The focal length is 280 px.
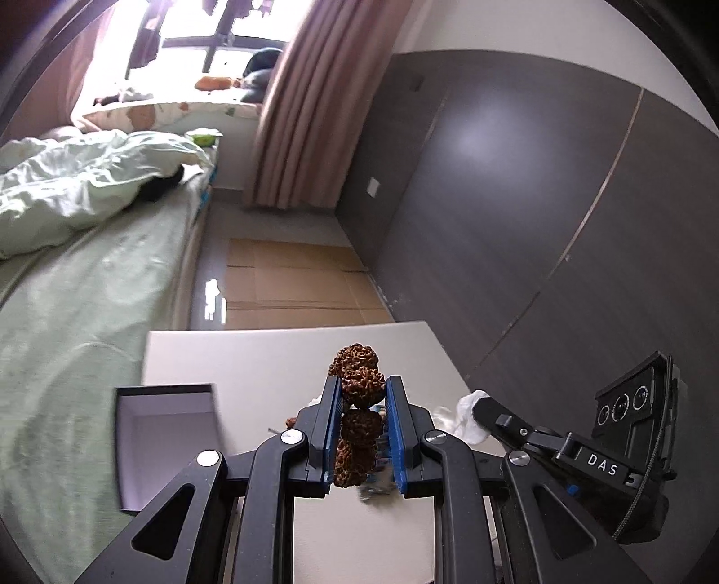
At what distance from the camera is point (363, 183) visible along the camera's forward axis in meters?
1.409

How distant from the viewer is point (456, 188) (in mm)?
834

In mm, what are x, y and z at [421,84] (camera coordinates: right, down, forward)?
(272, -1041, 920)

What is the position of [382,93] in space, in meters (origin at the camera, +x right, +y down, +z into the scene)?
(0.116, -1.237, 1.197)

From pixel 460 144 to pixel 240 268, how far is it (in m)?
0.998

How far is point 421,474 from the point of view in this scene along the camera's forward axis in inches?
2.69

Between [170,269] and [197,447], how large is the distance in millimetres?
357

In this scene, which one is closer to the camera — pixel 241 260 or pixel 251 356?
pixel 251 356

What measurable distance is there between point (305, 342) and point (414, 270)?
0.769 m

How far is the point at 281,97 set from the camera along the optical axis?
1058 millimetres

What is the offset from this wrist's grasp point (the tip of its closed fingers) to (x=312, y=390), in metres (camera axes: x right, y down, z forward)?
(-0.059, 0.057, 0.187)

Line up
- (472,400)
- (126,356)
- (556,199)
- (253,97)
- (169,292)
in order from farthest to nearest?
(253,97)
(556,199)
(169,292)
(126,356)
(472,400)

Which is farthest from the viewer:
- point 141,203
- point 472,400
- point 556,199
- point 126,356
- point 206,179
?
point 206,179

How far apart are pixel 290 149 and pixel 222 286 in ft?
2.781

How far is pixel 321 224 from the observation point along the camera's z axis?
161.5 cm

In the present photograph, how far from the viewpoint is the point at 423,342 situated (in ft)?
1.437

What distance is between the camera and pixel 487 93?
641 millimetres

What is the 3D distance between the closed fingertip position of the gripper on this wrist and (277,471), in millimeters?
72

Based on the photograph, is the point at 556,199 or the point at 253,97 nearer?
the point at 556,199

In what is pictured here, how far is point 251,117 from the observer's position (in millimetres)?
1172

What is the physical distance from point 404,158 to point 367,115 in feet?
1.893

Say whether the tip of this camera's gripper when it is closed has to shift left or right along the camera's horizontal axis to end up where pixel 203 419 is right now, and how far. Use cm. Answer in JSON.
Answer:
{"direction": "left", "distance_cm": 15.5}

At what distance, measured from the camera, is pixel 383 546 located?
19.8cm

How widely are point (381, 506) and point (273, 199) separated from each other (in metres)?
1.584

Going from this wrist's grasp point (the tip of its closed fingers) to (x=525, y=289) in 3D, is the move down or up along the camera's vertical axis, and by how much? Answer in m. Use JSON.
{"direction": "up", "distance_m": 0.096}

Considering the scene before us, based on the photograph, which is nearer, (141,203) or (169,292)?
(169,292)

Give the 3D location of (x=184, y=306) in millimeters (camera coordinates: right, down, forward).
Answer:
(-470, -18, 626)
